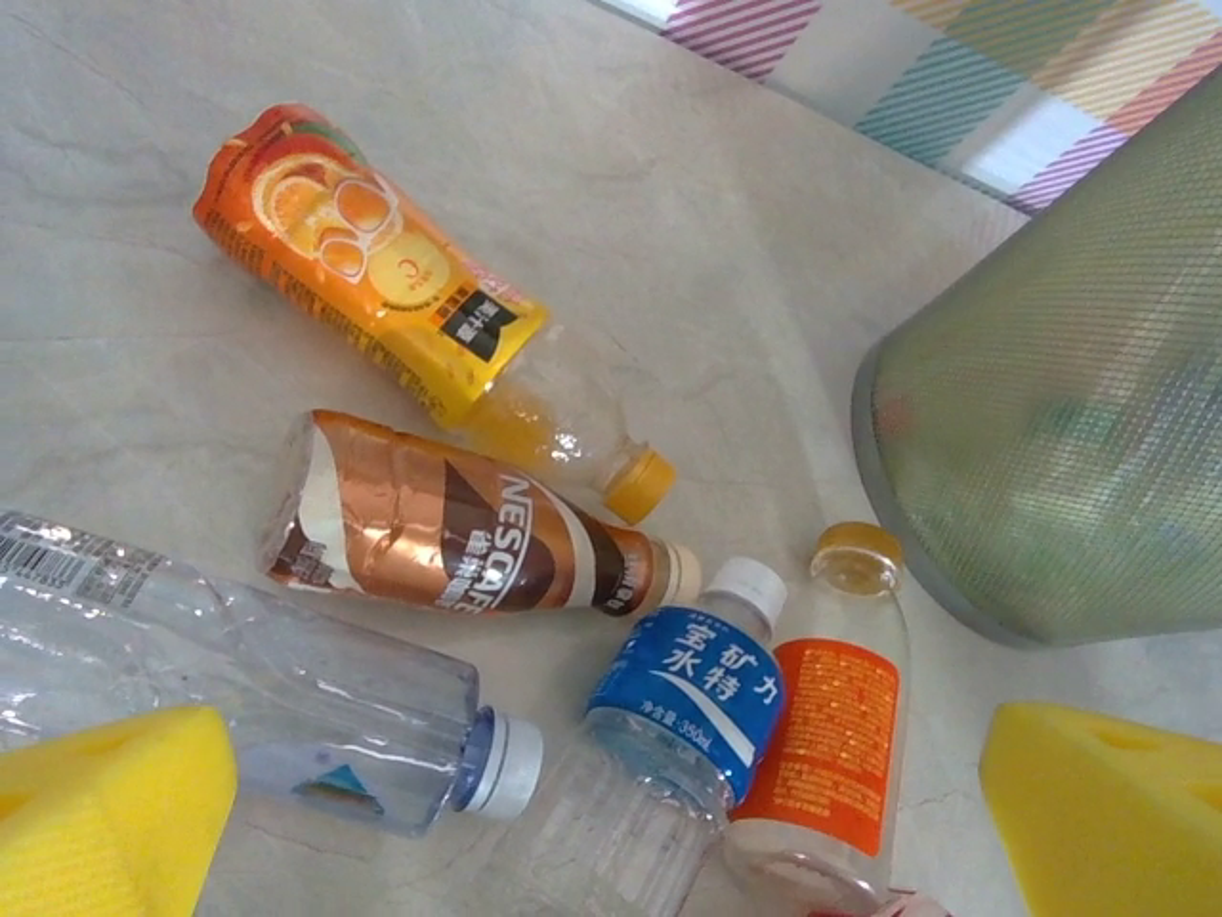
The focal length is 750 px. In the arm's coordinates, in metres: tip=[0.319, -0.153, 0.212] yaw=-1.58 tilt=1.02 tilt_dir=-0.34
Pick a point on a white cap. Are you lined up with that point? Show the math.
White cap: pixel (503, 793)
Going straight down, the gripper lands at: (353, 806)
Error right in the picture ≈ 0.044 m
Error up in the picture ≈ 0.004 m
Picture right, in the arm's axes = (cos(yaw), sin(yaw)) = (cos(-1.58), sin(-1.58)) = (-0.009, -1.000)
Picture up, in the arm's axes = (-sin(yaw), cos(yaw)) = (1.000, -0.009)
Move = error right × picture right + error up × picture up = 0.044 × (-0.009, -1.000) + 0.004 × (1.000, -0.009) = (0.004, -0.044) m
Goal = tip + move = (0.319, -0.153) + (0.004, -0.044) = (0.323, -0.197) m
Distance to move = √(0.004² + (-0.044)²) = 0.044 m
Lined up (within 0.02 m)? 0.044 ≥ 0.02, so no
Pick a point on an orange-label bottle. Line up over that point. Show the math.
Orange-label bottle: pixel (825, 772)
Going straight down, the gripper lands at: (353, 806)
Error right in the picture ≈ 0.158 m
Error up in the picture ≈ 0.013 m
Picture right, in the arm's axes = (cos(yaw), sin(yaw)) = (cos(-1.58), sin(-1.58)) = (-0.009, -1.000)
Picture up, in the arm's axes = (-sin(yaw), cos(yaw)) = (1.000, -0.009)
Move = error right × picture right + error up × picture up = 0.158 × (-0.009, -1.000) + 0.013 × (1.000, -0.009) = (0.012, -0.158) m
Goal = tip + move = (0.319, -0.153) + (0.012, -0.158) = (0.331, -0.311) m
Distance to move = √(0.012² + (-0.158)²) = 0.158 m
Lined up before moving (within 0.02 m)? 0.158 ≥ 0.02, so no
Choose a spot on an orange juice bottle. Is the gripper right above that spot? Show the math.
Orange juice bottle: pixel (294, 205)
Going straight down, the gripper lands at: (353, 806)
Error right in the picture ≈ -0.053 m
Error up in the picture ≈ 0.189 m
Picture right, in the arm's axes = (cos(yaw), sin(yaw)) = (cos(-1.58), sin(-1.58)) = (-0.009, -1.000)
Picture up, in the arm's axes = (-sin(yaw), cos(yaw)) = (1.000, -0.009)
Move = error right × picture right + error up × picture up = -0.053 × (-0.009, -1.000) + 0.189 × (1.000, -0.009) = (0.189, 0.051) m
Goal = tip + move = (0.319, -0.153) + (0.189, 0.051) = (0.508, -0.102) m
Distance to move = √(0.189² + 0.051²) = 0.196 m
Lined up (within 0.02 m)? 0.196 ≥ 0.02, so no
